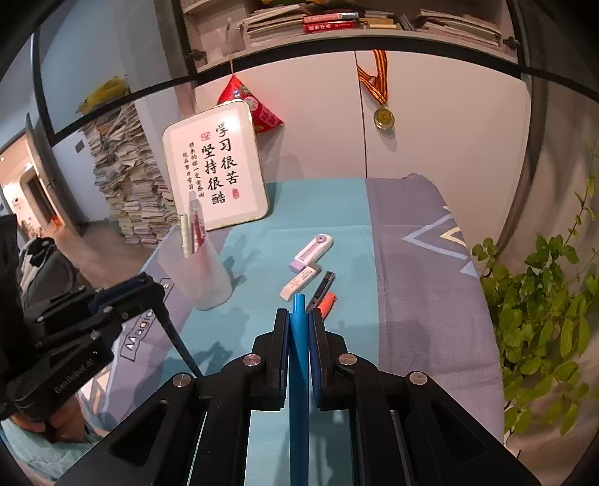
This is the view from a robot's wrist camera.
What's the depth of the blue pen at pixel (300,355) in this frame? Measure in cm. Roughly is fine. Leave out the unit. 10
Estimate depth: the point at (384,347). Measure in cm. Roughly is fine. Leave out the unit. 22
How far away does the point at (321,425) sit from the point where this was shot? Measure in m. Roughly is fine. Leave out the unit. 0.17
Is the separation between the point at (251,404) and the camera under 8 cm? yes
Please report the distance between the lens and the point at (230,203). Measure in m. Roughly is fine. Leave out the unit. 0.42
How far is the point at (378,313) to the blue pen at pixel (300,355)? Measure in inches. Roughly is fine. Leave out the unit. 7
